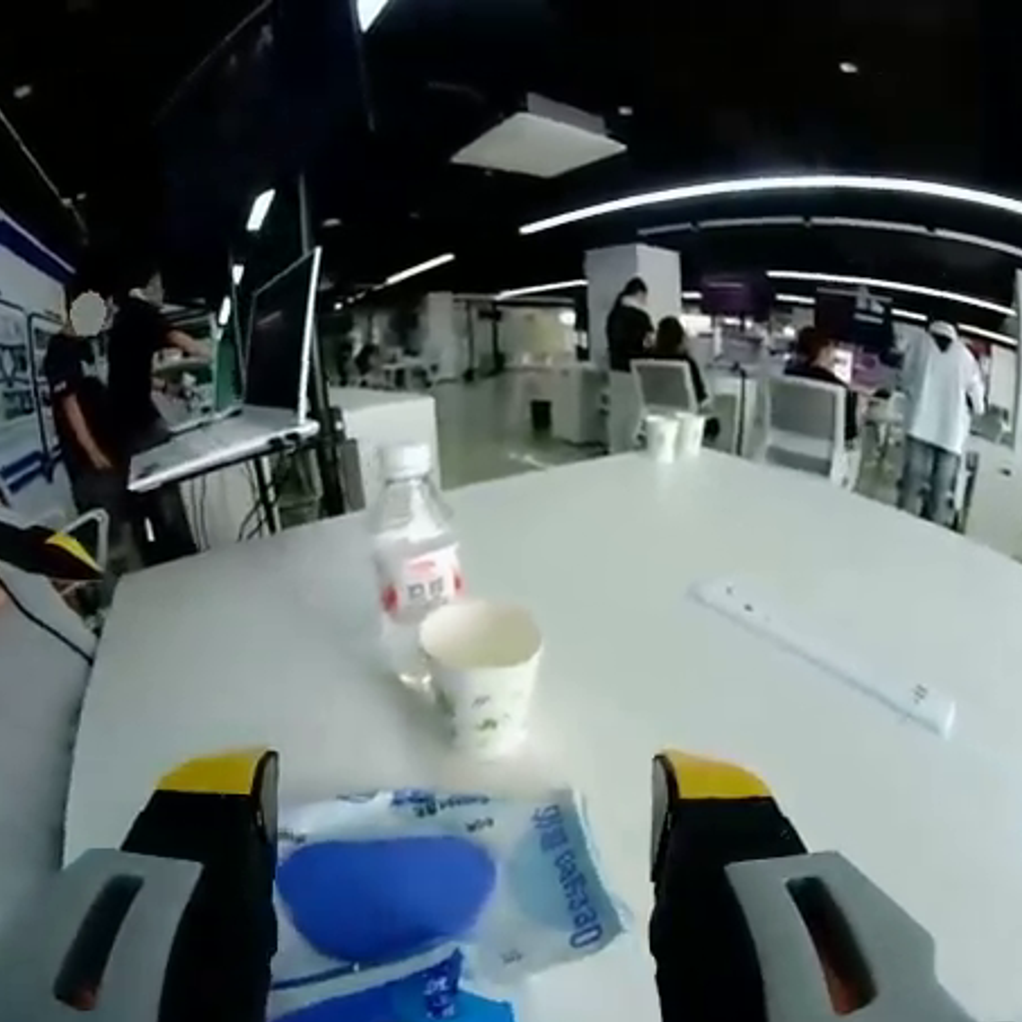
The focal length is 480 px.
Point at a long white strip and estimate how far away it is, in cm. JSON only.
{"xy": [824, 655], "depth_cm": 32.0}
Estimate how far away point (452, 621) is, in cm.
29.2
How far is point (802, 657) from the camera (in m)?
0.324
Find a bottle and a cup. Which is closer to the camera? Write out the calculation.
Bottle: pixel (418, 574), depth ≈ 30.1 cm
Cup: pixel (486, 675), depth ≈ 23.9 cm
Compare the depths: 23.9 < 30.1
Answer: cup
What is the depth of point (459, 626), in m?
0.290
